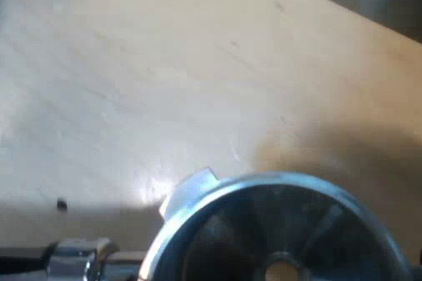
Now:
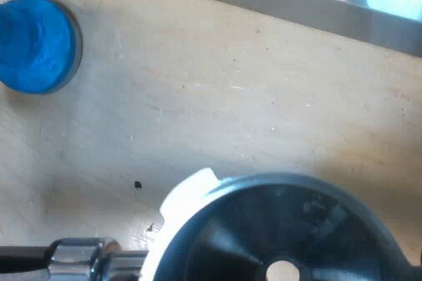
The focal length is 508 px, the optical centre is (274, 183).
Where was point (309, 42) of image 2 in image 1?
[350, 38]
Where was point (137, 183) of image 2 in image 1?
[60, 202]
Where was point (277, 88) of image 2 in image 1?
[291, 100]
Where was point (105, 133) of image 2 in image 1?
[20, 124]
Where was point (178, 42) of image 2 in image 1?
[148, 4]
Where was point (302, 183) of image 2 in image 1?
moved
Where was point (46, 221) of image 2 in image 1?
out of view
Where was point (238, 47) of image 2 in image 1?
[240, 27]
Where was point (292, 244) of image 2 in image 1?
moved
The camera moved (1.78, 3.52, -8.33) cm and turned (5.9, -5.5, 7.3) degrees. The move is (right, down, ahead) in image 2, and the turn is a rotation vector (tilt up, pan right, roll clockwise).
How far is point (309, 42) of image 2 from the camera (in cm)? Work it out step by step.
Match in image 1: (350, 38)
Lens distortion: small
With the camera's turn undone = (350, 38) rotated by (-5.9, 5.5, -7.3) degrees = (382, 80)
Shift in x = 382 - 309 = 73 px
Pixels from centre = 382 - 274 = 108 px
Depth = (focal length * move right - pixels from centre * move ahead) / shift = (508 * 1.78 - 108 * (-8.33)) / 73 = (904.24 - (-899.64)) / 73 = 1803.88 / 73 = 24.7 cm
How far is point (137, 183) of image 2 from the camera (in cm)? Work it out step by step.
Match in image 1: (60, 202)
Lens distortion: small
With the camera's turn undone = (60, 202) rotated by (-5.9, 5.5, -7.3) degrees = (120, 277)
Shift in y = 277 - 183 = 94 px
Pixels from centre = 277 - 183 = 94 px
Depth = (focal length * move down - pixels from centre * move ahead) / shift = (508 * 3.52 - 94 * (-8.33)) / 94 = (1788.16 - (-783.02)) / 94 = 2571.18 / 94 = 27.4 cm
